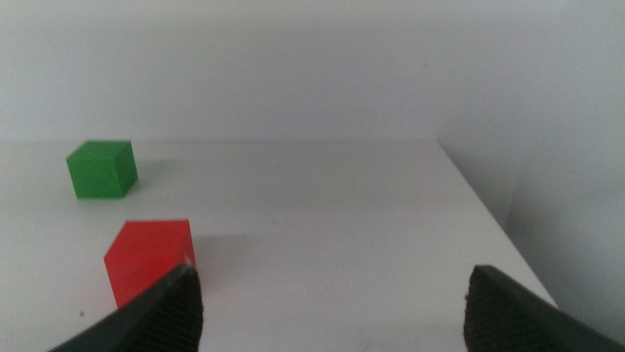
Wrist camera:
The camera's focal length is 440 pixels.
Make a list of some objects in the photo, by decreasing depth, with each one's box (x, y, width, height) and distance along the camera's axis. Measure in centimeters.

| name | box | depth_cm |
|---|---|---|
| green cube | [66, 141, 72, 57] | 48.3 |
| red cube | [104, 220, 91, 87] | 32.6 |

